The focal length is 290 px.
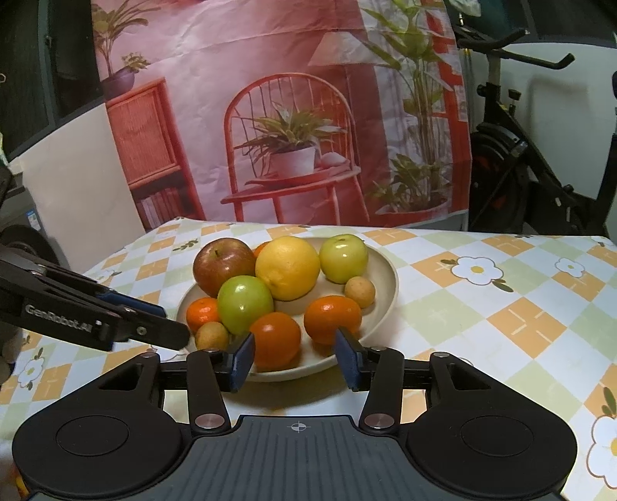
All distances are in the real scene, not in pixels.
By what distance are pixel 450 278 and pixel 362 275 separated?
8.8 centimetres

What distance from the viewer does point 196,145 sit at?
0.771m

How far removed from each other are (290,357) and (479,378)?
0.138 m

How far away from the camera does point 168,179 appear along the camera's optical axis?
793 millimetres

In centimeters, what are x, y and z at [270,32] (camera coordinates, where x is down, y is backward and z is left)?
(-71.4, -64.5, 7.5)

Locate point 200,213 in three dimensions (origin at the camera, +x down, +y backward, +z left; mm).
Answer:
(-177, -866, 301)

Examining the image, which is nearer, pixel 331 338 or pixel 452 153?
pixel 331 338

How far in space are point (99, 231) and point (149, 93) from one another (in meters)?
0.724

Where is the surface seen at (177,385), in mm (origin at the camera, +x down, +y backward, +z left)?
(40, -89, 41)

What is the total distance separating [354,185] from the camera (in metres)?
0.931

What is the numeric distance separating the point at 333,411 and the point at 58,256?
1504 millimetres

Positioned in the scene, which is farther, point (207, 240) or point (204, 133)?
point (204, 133)

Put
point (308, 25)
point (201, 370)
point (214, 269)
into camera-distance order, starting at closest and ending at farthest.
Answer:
point (201, 370)
point (214, 269)
point (308, 25)

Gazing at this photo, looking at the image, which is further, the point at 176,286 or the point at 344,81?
the point at 344,81

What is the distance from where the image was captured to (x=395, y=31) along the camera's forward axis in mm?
688

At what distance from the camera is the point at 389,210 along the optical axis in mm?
999

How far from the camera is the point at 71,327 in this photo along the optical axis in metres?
0.100

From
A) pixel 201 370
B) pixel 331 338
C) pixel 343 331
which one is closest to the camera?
pixel 201 370

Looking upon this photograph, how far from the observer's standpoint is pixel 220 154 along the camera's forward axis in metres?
0.801

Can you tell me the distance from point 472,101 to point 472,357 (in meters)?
1.216

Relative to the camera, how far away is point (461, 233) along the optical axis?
1.073 ft

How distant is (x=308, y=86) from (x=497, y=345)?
85.6cm

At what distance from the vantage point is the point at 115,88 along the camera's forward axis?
617mm
